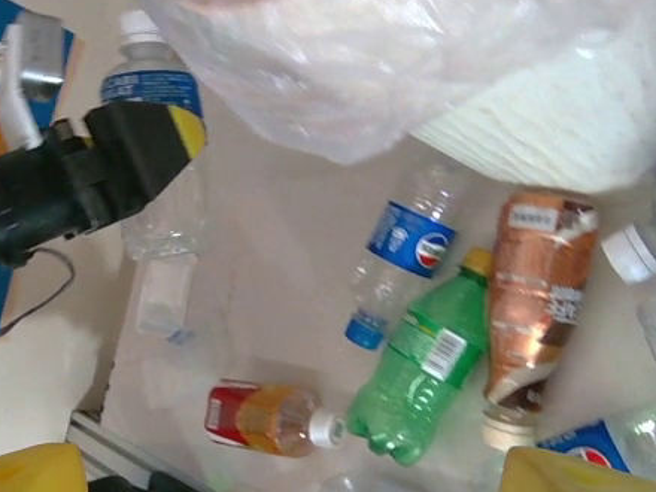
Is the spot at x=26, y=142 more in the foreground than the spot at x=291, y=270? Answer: Yes.
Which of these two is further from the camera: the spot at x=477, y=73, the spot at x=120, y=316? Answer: The spot at x=120, y=316.
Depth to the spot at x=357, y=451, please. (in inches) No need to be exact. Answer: Roughly 19 in.
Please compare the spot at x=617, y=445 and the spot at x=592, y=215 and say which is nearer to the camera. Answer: The spot at x=617, y=445.
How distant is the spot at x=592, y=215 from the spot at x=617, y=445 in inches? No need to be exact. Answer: Roughly 5 in.
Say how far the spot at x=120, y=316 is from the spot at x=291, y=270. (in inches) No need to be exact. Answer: Roughly 15 in.
